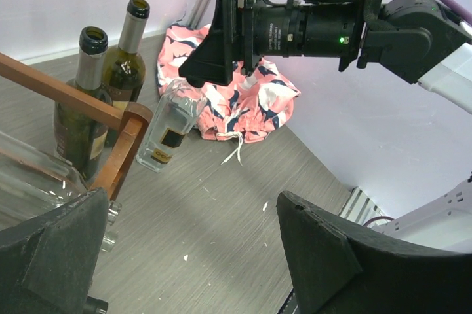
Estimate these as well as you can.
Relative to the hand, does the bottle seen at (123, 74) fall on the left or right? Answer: The bottle seen at (123, 74)? left.
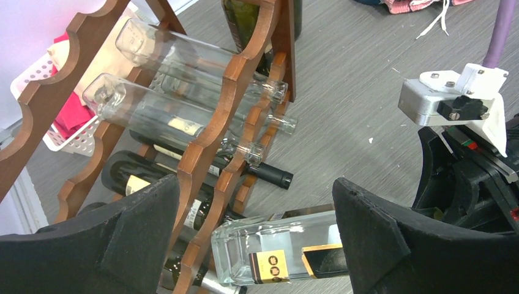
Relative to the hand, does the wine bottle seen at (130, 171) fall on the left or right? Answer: The wine bottle seen at (130, 171)? left.
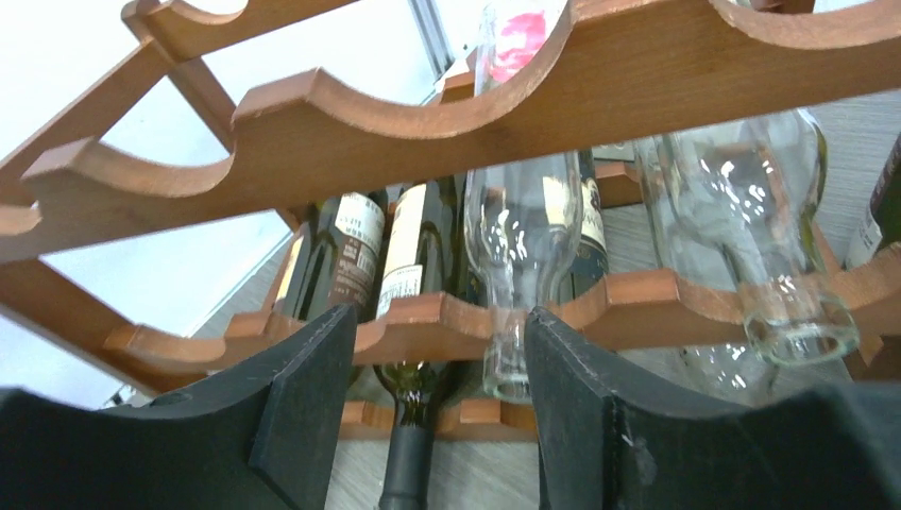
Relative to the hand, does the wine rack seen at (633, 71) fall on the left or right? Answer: The wine rack seen at (633, 71)? right.
